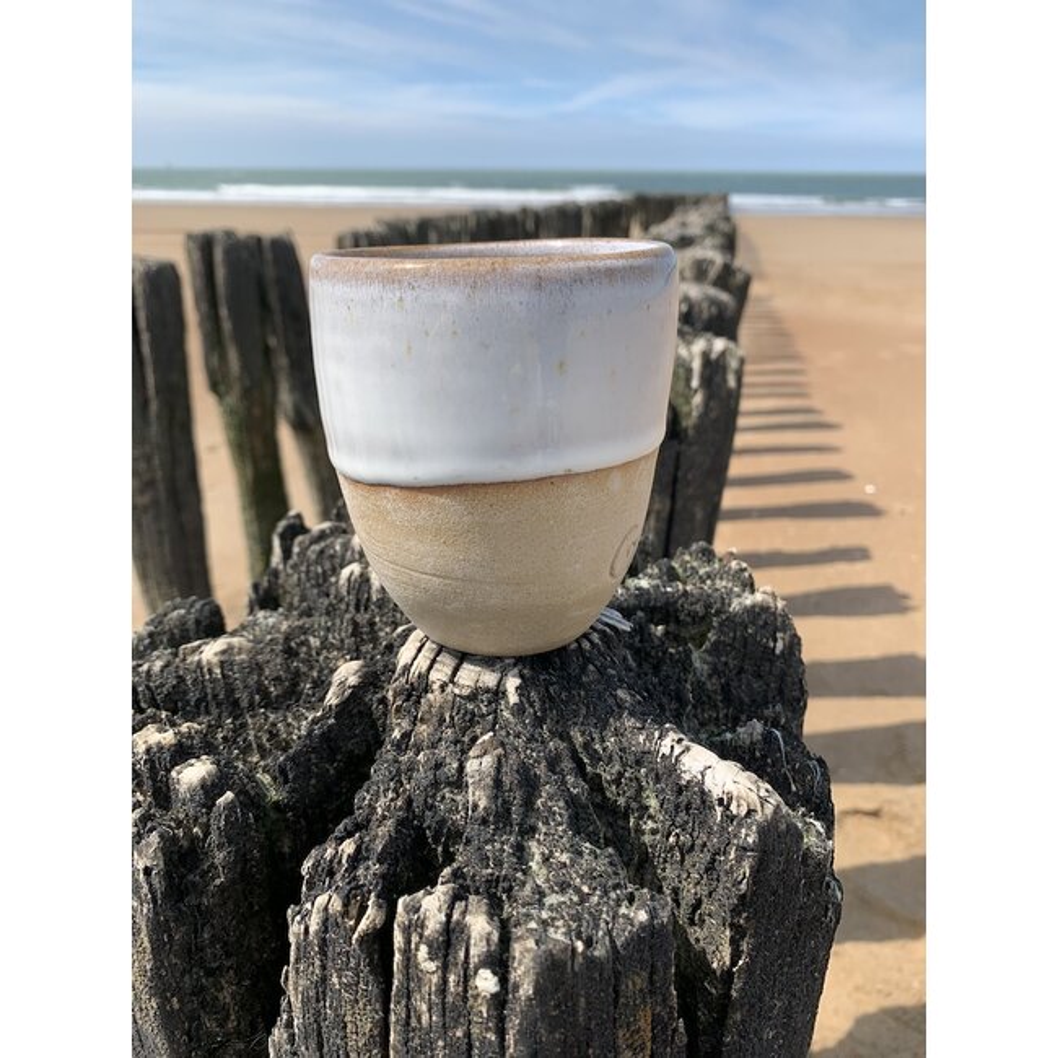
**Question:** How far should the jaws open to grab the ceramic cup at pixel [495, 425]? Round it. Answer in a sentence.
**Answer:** It measures about 3 inches.

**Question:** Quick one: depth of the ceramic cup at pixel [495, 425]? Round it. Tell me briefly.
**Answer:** Maybe 13 inches.

